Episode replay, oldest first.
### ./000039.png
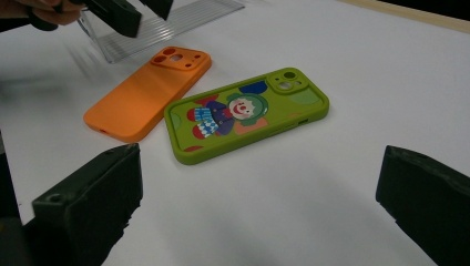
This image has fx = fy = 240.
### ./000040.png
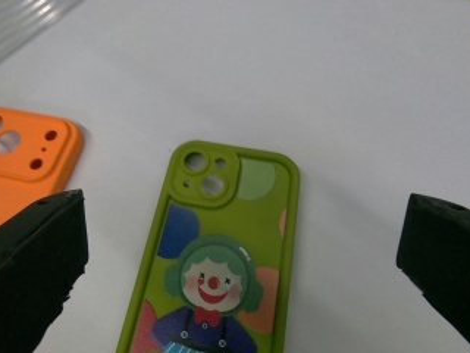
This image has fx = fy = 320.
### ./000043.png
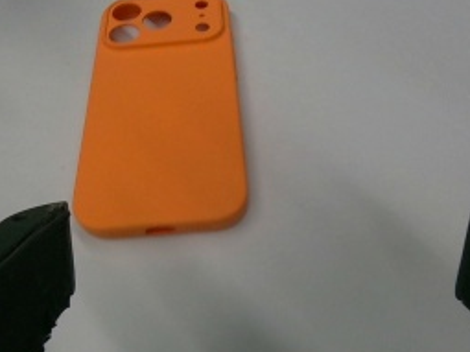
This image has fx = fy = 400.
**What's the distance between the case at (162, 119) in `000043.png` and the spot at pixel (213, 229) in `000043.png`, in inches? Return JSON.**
{"estimate_in": 2.4}

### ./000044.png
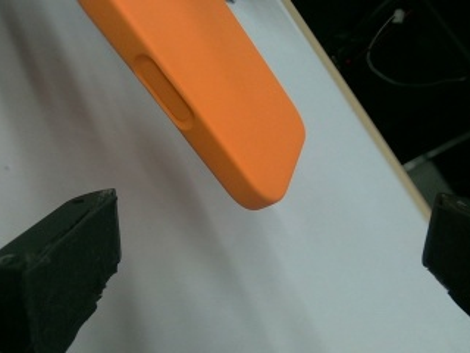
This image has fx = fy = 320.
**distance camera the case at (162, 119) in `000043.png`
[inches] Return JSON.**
{"estimate_in": 7.6}

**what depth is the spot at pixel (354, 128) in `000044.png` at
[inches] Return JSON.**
{"estimate_in": 15.0}

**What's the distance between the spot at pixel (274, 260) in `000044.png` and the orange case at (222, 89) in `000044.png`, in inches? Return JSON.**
{"estimate_in": 5.1}

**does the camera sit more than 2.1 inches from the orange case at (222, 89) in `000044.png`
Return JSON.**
{"estimate": true}

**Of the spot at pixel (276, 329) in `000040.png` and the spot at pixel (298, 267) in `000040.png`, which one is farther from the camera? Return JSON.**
{"estimate": "spot at pixel (298, 267) in `000040.png`"}

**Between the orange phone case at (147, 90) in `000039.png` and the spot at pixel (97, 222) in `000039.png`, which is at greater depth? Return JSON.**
{"estimate": "orange phone case at (147, 90) in `000039.png`"}

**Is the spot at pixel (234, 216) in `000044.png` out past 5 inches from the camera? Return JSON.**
{"estimate": true}

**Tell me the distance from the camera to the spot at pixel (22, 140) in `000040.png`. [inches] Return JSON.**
{"estimate_in": 7.4}

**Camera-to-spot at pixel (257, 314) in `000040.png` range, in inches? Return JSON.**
{"estimate_in": 6.0}

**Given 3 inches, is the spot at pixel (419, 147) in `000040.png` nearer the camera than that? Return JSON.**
{"estimate": false}

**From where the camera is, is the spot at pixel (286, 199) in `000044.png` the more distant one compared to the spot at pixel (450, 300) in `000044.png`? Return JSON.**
{"estimate": false}

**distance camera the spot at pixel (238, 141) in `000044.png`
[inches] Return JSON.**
{"estimate_in": 4.2}

